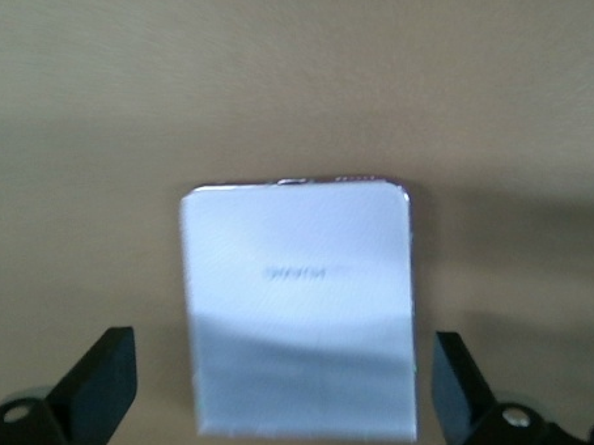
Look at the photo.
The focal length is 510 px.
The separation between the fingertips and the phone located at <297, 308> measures 1.1 centimeters.
